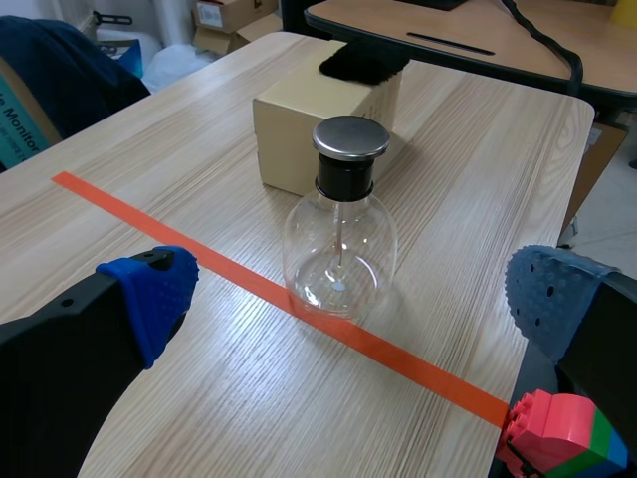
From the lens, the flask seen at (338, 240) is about 285 millimeters away.
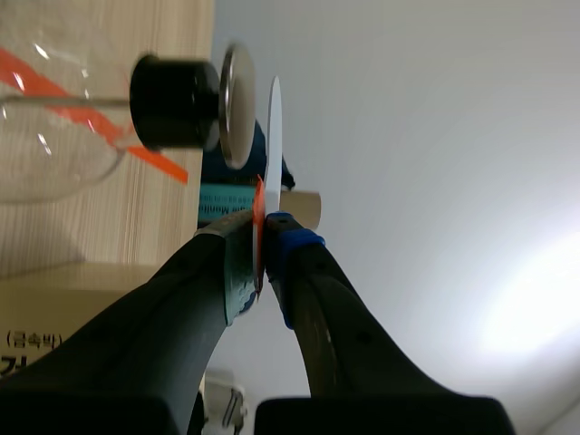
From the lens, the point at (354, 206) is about 1245 millimeters away.
